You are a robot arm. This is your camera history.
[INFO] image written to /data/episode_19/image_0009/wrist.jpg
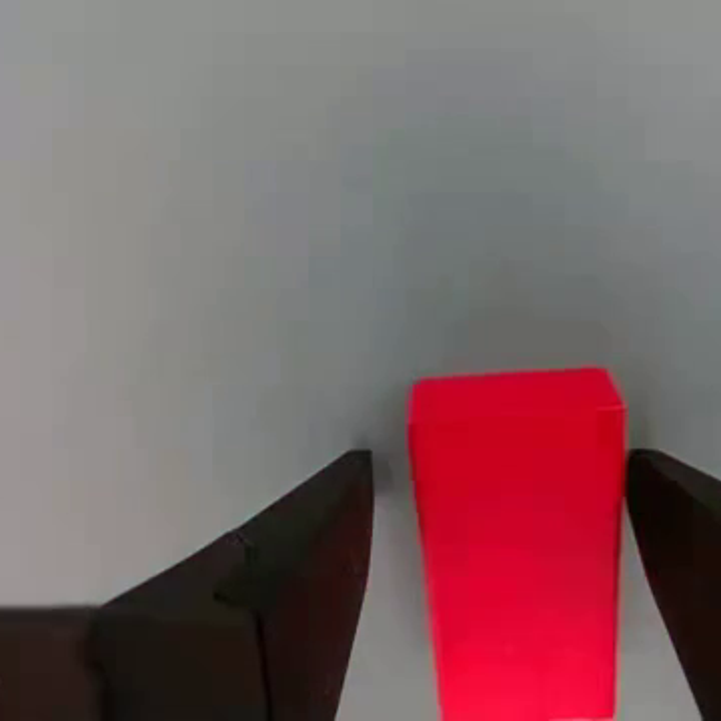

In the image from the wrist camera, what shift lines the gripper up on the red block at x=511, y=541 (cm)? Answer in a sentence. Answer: Aiming the tool tip at the red block at x=511, y=541 without moving forward requires 0.1 centimeters right and 0.6 centimeters down.
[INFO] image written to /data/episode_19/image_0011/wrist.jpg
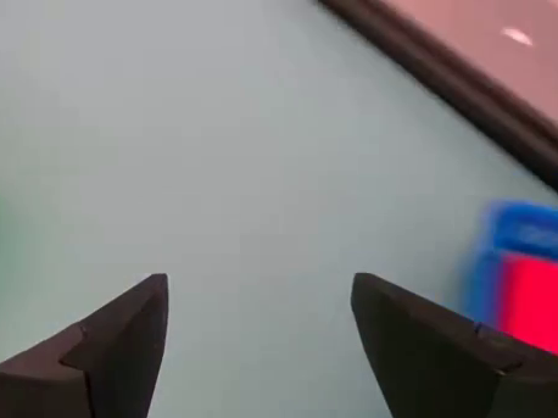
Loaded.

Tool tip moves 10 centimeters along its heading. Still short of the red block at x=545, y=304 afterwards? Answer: no
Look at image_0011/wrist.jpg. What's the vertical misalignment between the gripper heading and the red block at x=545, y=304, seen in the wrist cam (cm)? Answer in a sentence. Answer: The up/down offset of the red block at x=545, y=304 from the tool axis, in the gripper's own frame, is 3.9 centimeters down.
